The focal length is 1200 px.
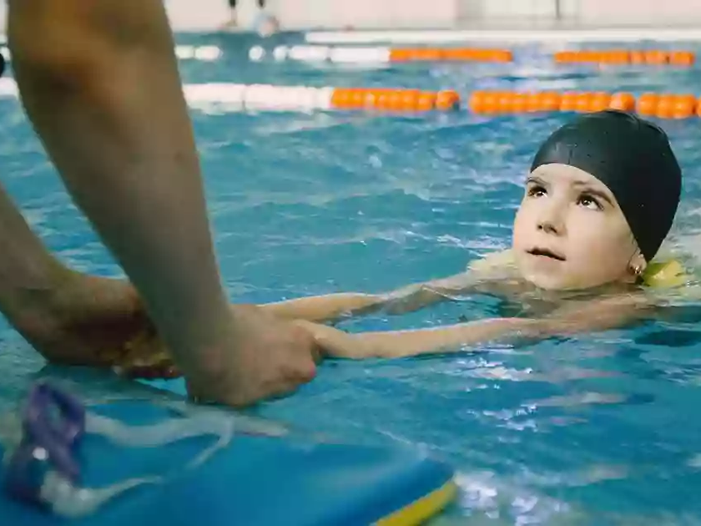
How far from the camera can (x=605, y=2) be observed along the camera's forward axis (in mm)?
12750

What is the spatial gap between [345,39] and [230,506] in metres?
10.8

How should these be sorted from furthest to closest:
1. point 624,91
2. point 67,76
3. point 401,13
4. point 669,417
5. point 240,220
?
1. point 401,13
2. point 624,91
3. point 240,220
4. point 669,417
5. point 67,76

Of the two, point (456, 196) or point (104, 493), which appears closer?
point (104, 493)

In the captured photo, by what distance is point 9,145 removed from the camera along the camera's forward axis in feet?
20.1

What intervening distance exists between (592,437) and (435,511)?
592mm

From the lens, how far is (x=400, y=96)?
7.02 m

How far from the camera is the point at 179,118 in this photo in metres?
1.45

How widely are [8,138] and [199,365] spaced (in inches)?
197

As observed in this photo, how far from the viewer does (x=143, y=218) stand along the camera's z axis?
1.45m

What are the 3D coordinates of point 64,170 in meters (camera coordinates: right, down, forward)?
(-0.34, -0.11, 1.43)

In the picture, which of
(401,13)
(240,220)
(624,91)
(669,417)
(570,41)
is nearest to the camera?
(669,417)

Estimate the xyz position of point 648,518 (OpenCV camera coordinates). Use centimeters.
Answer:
(43, 37, 173)

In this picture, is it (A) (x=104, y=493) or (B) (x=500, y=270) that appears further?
(B) (x=500, y=270)

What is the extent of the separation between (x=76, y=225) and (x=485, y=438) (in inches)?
97.5

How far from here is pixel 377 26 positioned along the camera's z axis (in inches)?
531

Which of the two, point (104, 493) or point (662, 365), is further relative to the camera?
point (662, 365)

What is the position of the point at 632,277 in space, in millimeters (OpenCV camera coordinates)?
(705, 36, 3004)

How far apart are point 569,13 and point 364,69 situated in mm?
4483

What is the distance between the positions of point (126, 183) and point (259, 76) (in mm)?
7982

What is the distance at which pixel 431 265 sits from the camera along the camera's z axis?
3549 mm

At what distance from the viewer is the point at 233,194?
4735mm

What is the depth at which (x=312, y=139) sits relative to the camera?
6091 mm
